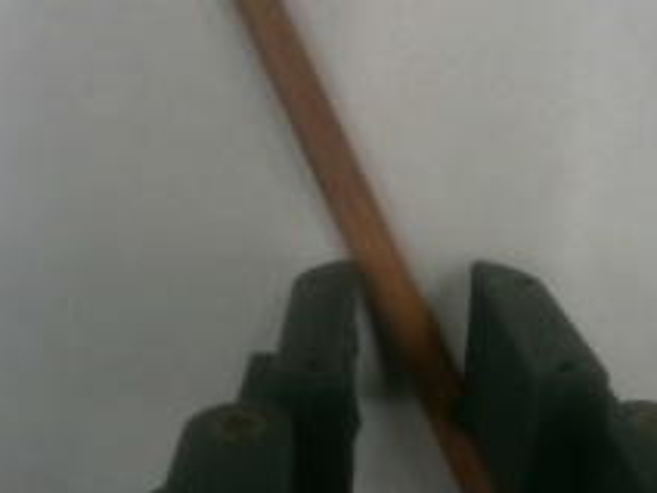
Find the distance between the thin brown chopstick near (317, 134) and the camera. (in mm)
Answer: The range from the camera to the thin brown chopstick near (317, 134) is 107mm.
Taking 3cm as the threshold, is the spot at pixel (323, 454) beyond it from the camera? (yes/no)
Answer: yes
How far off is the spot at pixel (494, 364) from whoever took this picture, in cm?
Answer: Along the camera's viewing axis, the spot at pixel (494, 364) is 8.0cm out.
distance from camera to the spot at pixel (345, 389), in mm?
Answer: In this image, the depth of the spot at pixel (345, 389) is roughly 68mm.
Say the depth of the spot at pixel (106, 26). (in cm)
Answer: The depth of the spot at pixel (106, 26) is 10.7cm.
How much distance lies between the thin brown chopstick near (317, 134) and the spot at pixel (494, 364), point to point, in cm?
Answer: The distance separating the thin brown chopstick near (317, 134) and the spot at pixel (494, 364) is roughly 4.7cm.
